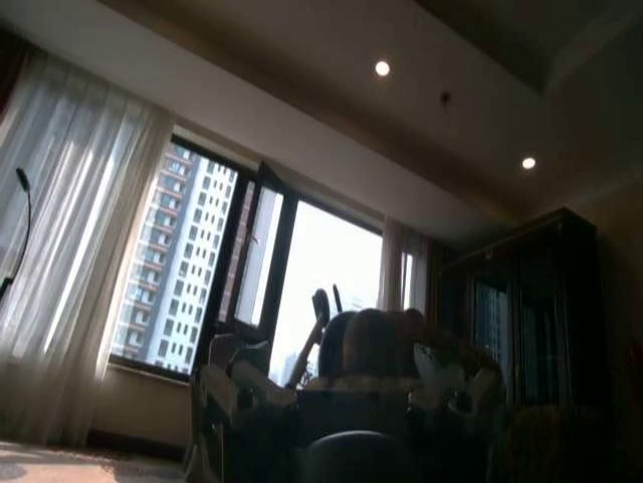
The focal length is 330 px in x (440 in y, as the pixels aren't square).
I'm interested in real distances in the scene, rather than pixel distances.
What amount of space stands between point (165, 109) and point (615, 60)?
3.528m

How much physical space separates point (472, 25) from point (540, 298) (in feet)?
5.414

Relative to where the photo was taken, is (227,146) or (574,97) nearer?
(574,97)

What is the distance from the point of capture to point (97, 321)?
2.644 meters

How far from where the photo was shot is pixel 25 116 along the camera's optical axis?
2.774 m

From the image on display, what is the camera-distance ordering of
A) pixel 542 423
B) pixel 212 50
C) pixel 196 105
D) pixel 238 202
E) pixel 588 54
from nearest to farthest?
pixel 542 423 → pixel 588 54 → pixel 212 50 → pixel 196 105 → pixel 238 202

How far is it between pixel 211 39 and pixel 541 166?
2.860m

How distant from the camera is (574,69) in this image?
2.084 m

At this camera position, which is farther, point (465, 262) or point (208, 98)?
point (465, 262)

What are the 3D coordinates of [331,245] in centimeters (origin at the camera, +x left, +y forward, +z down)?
(-7.1, 389.1, -0.6)

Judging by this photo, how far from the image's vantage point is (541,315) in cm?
254.6

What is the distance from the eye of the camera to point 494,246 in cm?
307.7

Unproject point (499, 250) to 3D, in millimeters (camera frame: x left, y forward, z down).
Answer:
(-1629, 3027, 30)

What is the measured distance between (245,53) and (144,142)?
1.276m

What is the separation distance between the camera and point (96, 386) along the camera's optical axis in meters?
2.561

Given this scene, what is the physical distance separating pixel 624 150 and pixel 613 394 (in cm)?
137.8

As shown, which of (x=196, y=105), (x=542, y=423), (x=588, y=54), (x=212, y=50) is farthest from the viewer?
(x=196, y=105)

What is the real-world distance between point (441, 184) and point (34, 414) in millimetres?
3551

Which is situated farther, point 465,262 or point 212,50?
point 465,262

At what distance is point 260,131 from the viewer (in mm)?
3043

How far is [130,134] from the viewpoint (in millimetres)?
3061

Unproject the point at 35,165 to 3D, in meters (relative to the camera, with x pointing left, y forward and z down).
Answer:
(2.438, 2.734, -0.506)

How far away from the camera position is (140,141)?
307.7cm
